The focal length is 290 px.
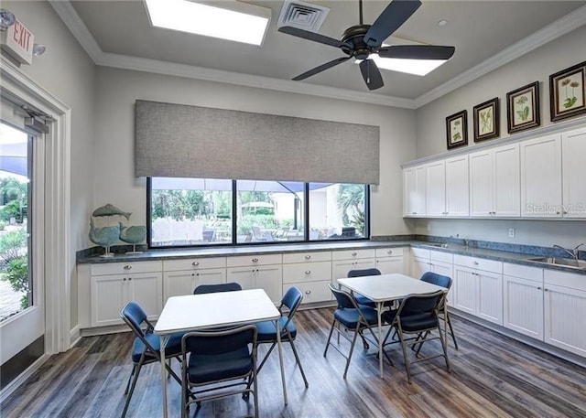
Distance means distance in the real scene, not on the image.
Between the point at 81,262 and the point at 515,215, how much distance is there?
16.4 feet

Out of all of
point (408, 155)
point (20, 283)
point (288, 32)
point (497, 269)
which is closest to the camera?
point (288, 32)

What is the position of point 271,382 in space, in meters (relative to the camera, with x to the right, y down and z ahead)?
(-0.18, 1.47, 2.42)

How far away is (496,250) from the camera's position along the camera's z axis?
3.83 m

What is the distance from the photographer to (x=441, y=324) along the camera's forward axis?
362 cm

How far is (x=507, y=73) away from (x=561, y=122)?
3.33ft

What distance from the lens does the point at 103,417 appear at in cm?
202

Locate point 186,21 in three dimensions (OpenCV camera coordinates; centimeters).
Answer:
(-107, -189, 288)

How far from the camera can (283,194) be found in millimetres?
4688

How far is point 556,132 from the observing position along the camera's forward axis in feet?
9.70

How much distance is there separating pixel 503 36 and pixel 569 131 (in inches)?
52.9

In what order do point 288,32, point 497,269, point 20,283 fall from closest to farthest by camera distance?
point 288,32 < point 20,283 < point 497,269

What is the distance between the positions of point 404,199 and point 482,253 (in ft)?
6.07

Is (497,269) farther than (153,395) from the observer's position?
Yes

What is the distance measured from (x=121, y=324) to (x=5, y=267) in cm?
140

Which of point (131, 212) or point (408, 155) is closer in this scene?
point (131, 212)

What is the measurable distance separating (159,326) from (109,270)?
6.18ft

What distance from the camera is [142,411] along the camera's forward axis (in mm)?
2078

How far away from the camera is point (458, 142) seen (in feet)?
14.5

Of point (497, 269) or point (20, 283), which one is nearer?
point (20, 283)

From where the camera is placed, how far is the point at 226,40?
11.0 feet

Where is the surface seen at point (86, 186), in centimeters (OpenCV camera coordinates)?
(-248, -28, 345)

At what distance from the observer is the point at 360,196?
5172 millimetres
